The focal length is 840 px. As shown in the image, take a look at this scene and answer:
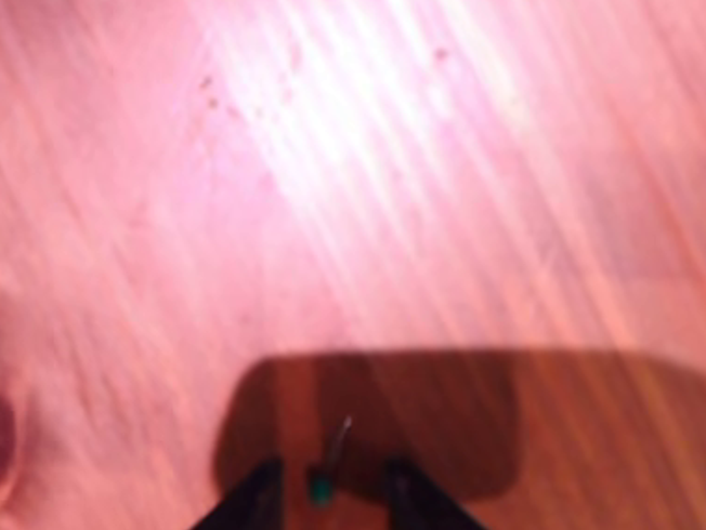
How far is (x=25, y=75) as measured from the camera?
138mm

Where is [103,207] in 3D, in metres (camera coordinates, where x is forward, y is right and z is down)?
(0.137, -0.041, -0.010)

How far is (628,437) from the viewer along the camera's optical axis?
0.131 meters

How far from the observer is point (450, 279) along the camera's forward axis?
0.133 metres

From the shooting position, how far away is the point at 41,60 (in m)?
0.138

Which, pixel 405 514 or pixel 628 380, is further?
pixel 628 380

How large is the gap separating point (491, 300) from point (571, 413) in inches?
0.84

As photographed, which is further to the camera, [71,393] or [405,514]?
[71,393]

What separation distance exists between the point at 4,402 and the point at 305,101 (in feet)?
0.234

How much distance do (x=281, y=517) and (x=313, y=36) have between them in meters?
0.075

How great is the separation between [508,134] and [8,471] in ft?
0.325

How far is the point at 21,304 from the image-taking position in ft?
0.454

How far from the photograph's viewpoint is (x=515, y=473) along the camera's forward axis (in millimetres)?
133

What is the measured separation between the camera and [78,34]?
0.450 feet

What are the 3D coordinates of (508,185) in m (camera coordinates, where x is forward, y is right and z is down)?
(0.132, 0.024, -0.012)

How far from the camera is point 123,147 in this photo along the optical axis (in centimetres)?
13.7
